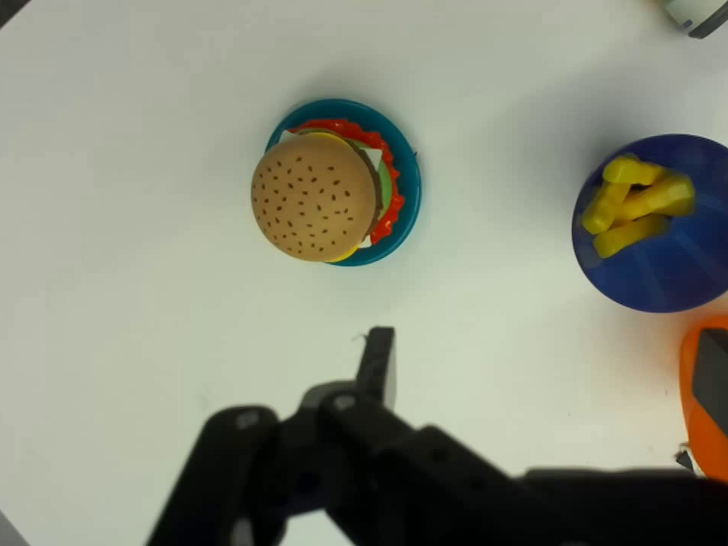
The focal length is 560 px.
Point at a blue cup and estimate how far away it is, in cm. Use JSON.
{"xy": [699, 258], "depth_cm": 27.0}
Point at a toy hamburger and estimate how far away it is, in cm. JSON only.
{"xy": [313, 199], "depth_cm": 27.4}
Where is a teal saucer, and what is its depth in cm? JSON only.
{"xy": [409, 182], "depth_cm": 31.9}
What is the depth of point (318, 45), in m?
0.316
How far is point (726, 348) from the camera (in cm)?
14.2
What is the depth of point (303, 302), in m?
0.372
